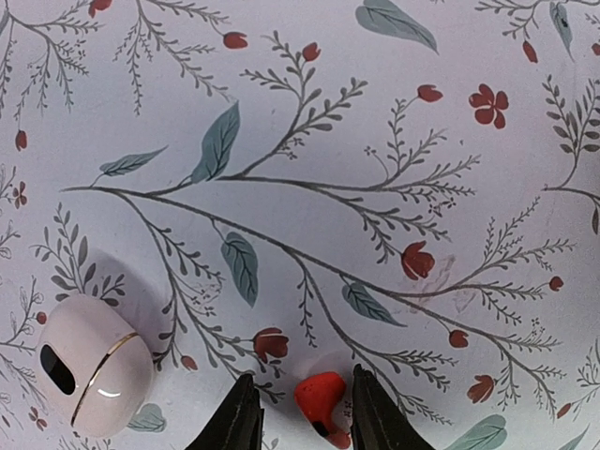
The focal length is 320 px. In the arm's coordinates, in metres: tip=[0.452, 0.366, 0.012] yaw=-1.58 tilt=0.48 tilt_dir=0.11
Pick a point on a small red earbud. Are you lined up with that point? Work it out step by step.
Small red earbud: at (320, 393)
Spot straight below the gripper: (305, 386)
Gap right in the picture ≈ 0.004 m
Gap up in the picture ≈ -0.001 m
Picture right, in the arm's axes = (cos(yaw), sin(yaw)) = (cos(-1.58), sin(-1.58)) = (-0.009, -1.000)
Picture up, in the arm's axes = (-sin(yaw), cos(yaw)) = (1.000, -0.009)
Move = gap right × picture right + gap up × picture up = 0.004 × (-0.009, -1.000) + (-0.001) × (1.000, -0.009) = (-0.001, -0.004) m
Target = tip + move = (0.452, 0.366) + (-0.001, -0.004) = (0.451, 0.362) m
Length of the move = √((-0.001)² + (-0.004)²) = 0.004 m
Lined up (within 0.02 m)? 0.004 < 0.02, so yes
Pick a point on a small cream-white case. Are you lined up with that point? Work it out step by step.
Small cream-white case: at (95, 369)
Spot straight below the gripper: (305, 386)
Gap right in the picture ≈ -0.064 m
Gap up in the picture ≈ 0.008 m
Picture right, in the arm's axes = (cos(yaw), sin(yaw)) = (cos(-1.58), sin(-1.58)) = (-0.009, -1.000)
Picture up, in the arm's axes = (-sin(yaw), cos(yaw)) = (1.000, -0.009)
Move = gap right × picture right + gap up × picture up = -0.064 × (-0.009, -1.000) + 0.008 × (1.000, -0.009) = (0.009, 0.064) m
Target = tip + move = (0.452, 0.366) + (0.009, 0.064) = (0.461, 0.430) m
Length of the move = √(0.009² + 0.064²) = 0.065 m
Lined up (within 0.02 m)? 0.065 ≥ 0.02, so no
